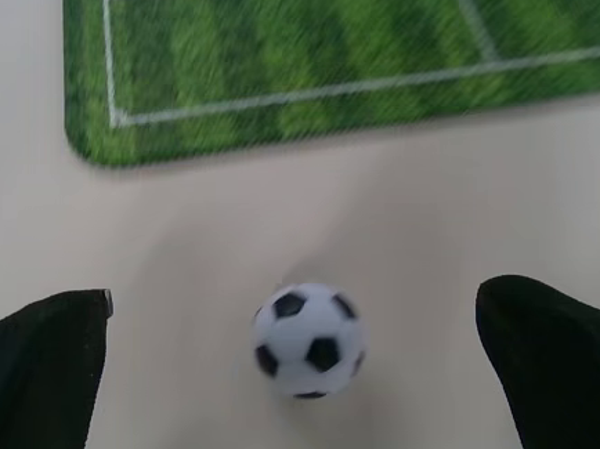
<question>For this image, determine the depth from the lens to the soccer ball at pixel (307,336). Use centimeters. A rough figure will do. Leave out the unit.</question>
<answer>11</answer>
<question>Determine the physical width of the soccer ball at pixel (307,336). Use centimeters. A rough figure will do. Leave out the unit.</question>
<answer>2</answer>
